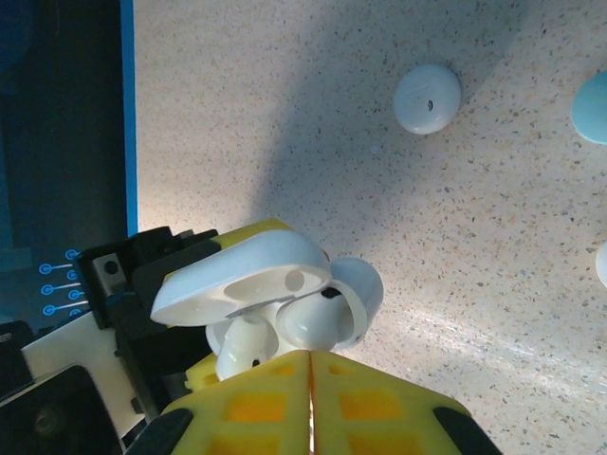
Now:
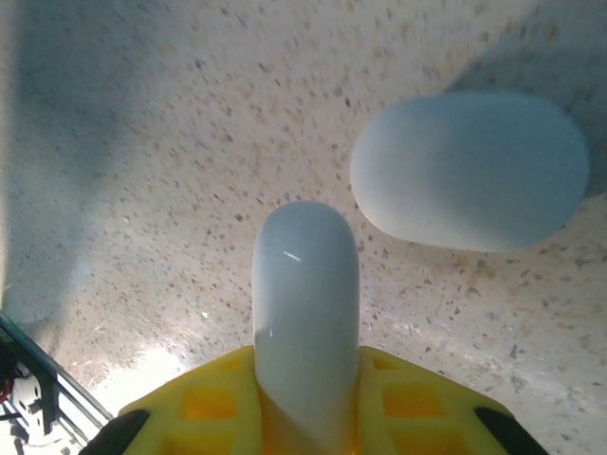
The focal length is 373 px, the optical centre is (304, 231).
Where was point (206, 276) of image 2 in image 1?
[448, 322]
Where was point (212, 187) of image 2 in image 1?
[457, 264]
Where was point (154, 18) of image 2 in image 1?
[407, 159]
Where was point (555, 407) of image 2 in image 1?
out of view
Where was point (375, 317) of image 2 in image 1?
[599, 347]
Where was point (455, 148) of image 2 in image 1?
out of view
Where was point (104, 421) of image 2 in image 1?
hidden
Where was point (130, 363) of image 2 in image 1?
hidden
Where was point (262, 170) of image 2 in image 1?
[501, 255]
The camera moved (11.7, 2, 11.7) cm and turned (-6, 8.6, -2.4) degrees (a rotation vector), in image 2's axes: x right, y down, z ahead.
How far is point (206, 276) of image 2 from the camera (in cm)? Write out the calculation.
In image 1: (448, 322)
Lens distortion: small
Without the rotation = (448, 322) rotated by (6, -8.6, 2.4) degrees = (382, 283)
Parallax in x = 382 - 206 = 176 px
Pixels from centre = 382 - 304 = 78 px
Depth = (focal length × move right - pixels from centre × move ahead) / parallax = (373 × 11.7 - 78 × 11.7) / 176 = (4364.1 - 912.6) / 176 = 3451.5 / 176 = 19.6 cm
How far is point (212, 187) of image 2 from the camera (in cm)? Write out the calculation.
In image 1: (457, 264)
Lens distortion: small
Without the rotation = (457, 264) rotated by (6, -8.6, 2.4) degrees = (394, 229)
Parallax in x = 394 - 212 = 182 px
Pixels from centre = 394 - 304 = 90 px
Depth = (focal length × move right - pixels from centre × move ahead) / parallax = (373 × 11.7 - 90 × 11.7) / 182 = (4364.1 - 1053) / 182 = 3311.1 / 182 = 18.2 cm
